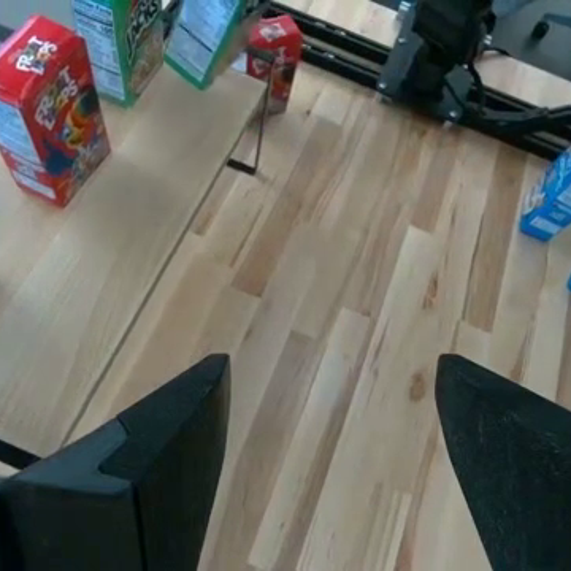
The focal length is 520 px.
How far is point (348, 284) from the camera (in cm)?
60.4
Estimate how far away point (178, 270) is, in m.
0.577
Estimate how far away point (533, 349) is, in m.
0.606
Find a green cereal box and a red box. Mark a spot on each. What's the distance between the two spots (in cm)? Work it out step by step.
Green cereal box: pixel (119, 24), depth ~ 40.0 cm
Red box: pixel (30, 88), depth ~ 32.3 cm
Difference across the image ~ 8.6 cm
Depth difference = 40.0 - 32.3 = 7.7 cm
Straight-line distance = sqrt(difference across the image**2 + depth difference**2) = sqrt(8.6**2 + 7.7**2) = 11.5 cm
